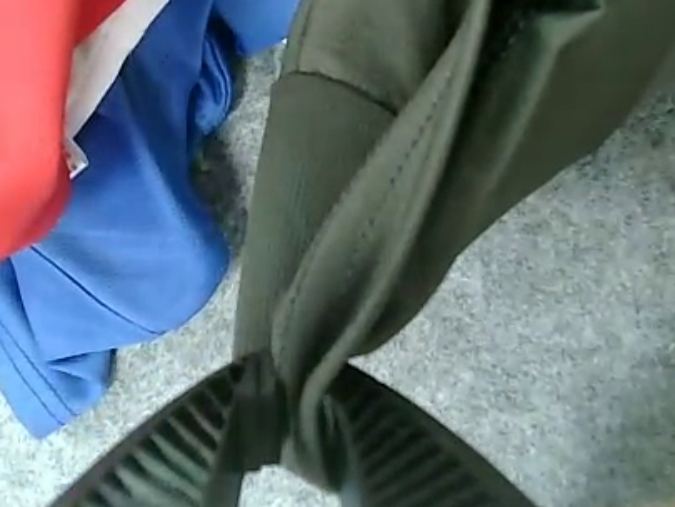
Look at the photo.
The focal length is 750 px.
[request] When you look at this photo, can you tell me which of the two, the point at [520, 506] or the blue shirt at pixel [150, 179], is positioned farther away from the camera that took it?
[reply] the blue shirt at pixel [150, 179]
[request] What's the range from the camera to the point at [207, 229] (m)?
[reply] 0.222 meters
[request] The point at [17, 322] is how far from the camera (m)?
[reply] 0.255 meters
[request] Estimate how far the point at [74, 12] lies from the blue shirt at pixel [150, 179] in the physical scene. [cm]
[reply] 8.4 centimeters
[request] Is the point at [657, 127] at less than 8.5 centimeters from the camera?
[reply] no
